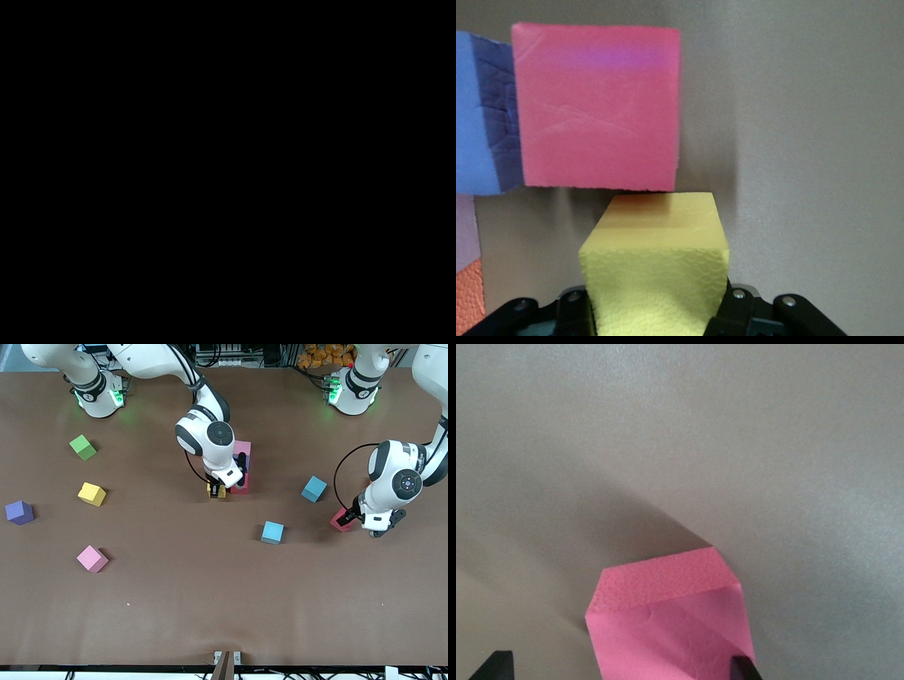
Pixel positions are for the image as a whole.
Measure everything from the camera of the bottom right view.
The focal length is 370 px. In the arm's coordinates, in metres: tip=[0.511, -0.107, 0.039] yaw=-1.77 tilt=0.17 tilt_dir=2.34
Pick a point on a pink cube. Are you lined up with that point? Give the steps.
Pink cube: at (669, 654)
Spot straight below the gripper: (621, 673)
Error right in the picture ≈ 0.023 m
Error up in the picture ≈ 0.019 m
Picture right, in the arm's axes = (cos(yaw), sin(yaw)) = (cos(-1.77), sin(-1.77)) = (-0.198, -0.980)
Picture up, in the arm's axes = (-sin(yaw), cos(yaw)) = (0.980, -0.198)
Move = error right × picture right + error up × picture up = 0.023 × (-0.198, -0.980) + 0.019 × (0.980, -0.198) = (0.014, -0.026) m
Goal = tip + move = (0.511, -0.107) + (0.014, -0.026) = (0.525, -0.133) m
Distance to move = √(0.014² + (-0.026)²) = 0.030 m
Lined up (within 0.02 m)? 0.030 ≥ 0.02, so no
